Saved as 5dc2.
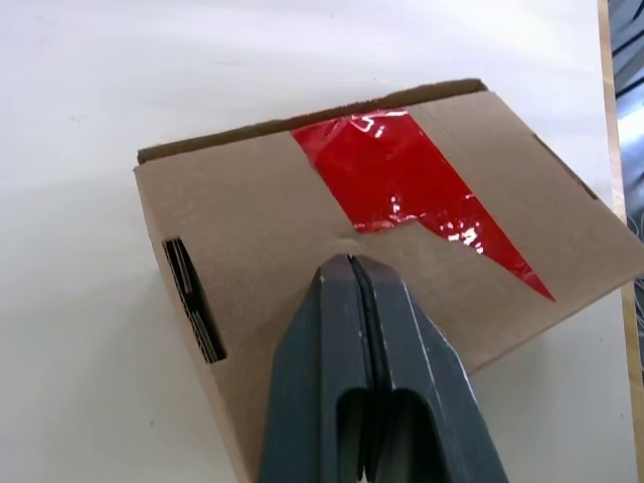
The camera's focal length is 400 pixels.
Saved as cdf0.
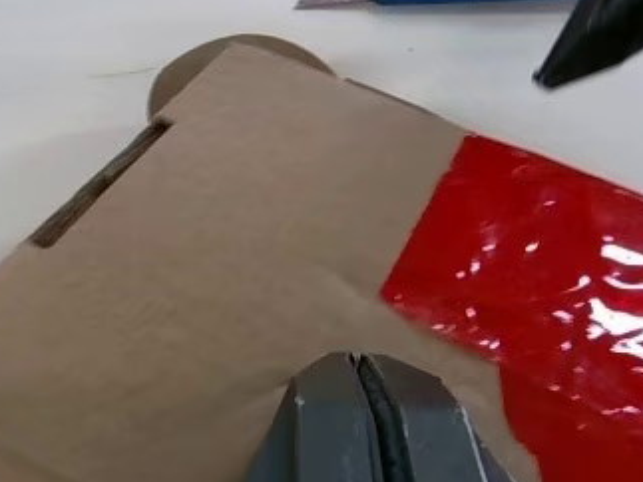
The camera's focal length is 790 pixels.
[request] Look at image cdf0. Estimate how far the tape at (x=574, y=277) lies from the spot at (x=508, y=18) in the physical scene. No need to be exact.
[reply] about 18cm
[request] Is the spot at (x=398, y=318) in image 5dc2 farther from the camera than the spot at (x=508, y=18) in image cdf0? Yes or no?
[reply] no
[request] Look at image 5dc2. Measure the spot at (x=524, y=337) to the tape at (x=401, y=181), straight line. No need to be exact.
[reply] about 6cm
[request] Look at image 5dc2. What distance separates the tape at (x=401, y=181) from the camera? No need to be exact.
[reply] about 13cm
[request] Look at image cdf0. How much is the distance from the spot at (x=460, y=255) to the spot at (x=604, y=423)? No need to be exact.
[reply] about 3cm
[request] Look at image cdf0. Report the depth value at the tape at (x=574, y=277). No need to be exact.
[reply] about 12cm
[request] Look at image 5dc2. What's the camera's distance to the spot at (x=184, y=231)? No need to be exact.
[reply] about 11cm
